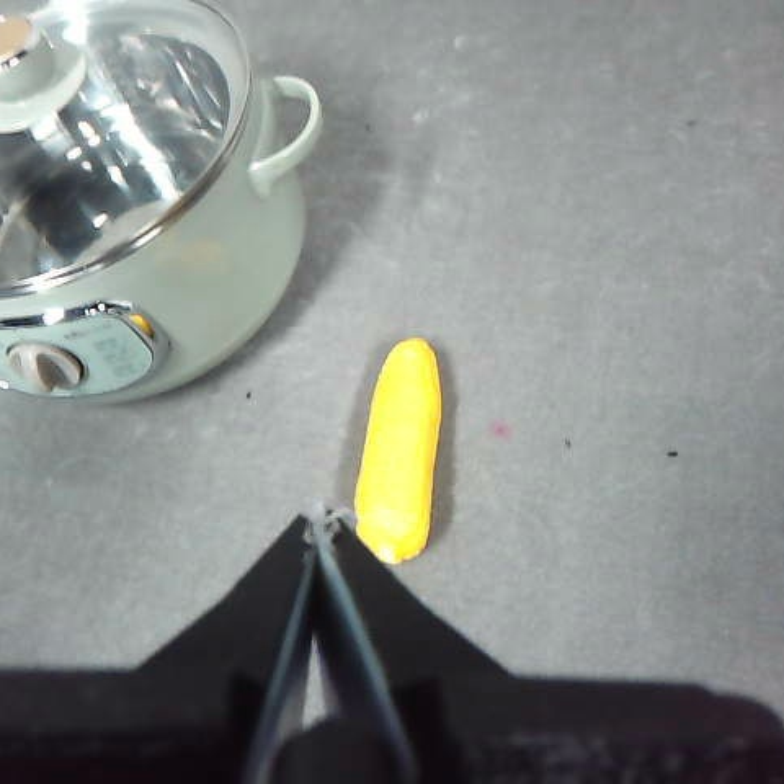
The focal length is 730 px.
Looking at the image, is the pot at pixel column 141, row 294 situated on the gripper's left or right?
It's left for the pot.
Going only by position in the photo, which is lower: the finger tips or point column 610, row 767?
Point column 610, row 767 is lower in the photo.
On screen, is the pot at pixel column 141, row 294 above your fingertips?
Yes.
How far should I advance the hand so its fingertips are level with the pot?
Close to 0.262 meters.
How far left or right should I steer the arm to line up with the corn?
For the corn: 0.042 meters to the right.
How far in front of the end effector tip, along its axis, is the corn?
About 0.241 meters.
